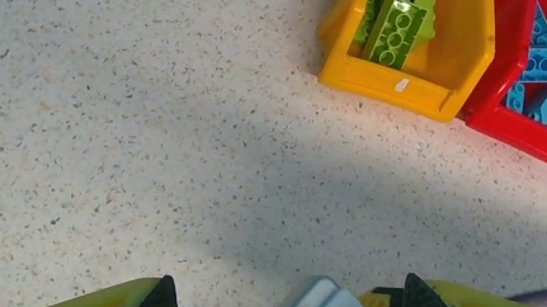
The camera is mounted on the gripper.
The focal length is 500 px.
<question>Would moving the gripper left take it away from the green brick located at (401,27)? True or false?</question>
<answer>True</answer>
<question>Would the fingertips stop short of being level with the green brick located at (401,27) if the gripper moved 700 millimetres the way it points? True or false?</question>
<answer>False</answer>
